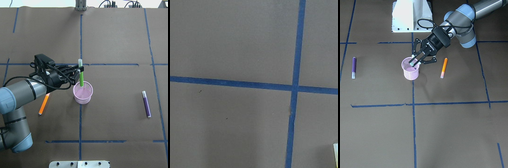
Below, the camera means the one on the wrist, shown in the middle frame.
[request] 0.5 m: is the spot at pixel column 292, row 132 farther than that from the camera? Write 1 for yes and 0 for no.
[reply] 0
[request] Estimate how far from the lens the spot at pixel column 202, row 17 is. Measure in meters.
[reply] 0.378 m
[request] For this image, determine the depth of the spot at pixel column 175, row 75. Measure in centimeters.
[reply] 38.0 cm
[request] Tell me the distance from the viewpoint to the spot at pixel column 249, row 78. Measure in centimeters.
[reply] 36.4 cm
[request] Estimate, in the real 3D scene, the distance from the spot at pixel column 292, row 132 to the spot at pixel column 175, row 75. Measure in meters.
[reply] 0.222 m
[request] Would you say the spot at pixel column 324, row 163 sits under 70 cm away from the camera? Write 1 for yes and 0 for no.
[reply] 1
